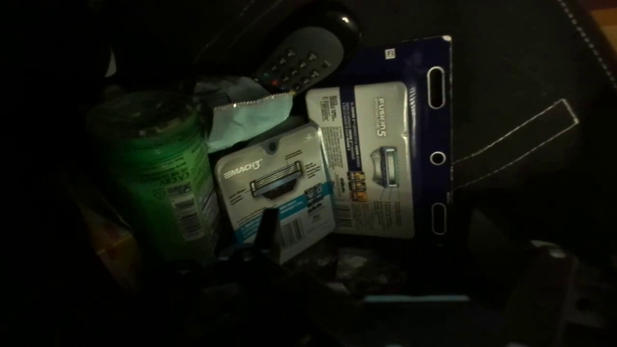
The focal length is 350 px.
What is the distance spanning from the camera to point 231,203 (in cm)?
27.4

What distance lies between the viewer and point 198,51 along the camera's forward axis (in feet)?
0.99

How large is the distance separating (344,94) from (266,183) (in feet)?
0.32

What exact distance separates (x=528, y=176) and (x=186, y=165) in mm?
269

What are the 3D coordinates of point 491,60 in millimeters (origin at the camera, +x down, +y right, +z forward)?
(-86, 136, 266)

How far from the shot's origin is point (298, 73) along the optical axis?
28.5 centimetres

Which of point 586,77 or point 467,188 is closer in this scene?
point 586,77

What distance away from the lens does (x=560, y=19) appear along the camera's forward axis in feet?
0.77

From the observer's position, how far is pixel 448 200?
312mm

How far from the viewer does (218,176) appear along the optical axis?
0.26 metres

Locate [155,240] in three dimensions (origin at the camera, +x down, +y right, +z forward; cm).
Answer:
(4.7, -11.3, 25.7)

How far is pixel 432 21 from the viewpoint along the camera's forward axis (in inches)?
10.24

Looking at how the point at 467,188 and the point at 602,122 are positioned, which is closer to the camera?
the point at 602,122

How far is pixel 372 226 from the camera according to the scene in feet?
1.08

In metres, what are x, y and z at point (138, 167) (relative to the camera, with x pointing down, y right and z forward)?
(-0.005, -0.106, 0.218)

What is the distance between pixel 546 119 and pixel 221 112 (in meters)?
0.24

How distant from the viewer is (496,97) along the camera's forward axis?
0.28 meters

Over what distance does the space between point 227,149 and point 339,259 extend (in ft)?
0.54

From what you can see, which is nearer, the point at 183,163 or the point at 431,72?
the point at 183,163

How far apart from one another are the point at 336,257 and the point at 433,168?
0.13 meters

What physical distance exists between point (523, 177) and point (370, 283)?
172mm
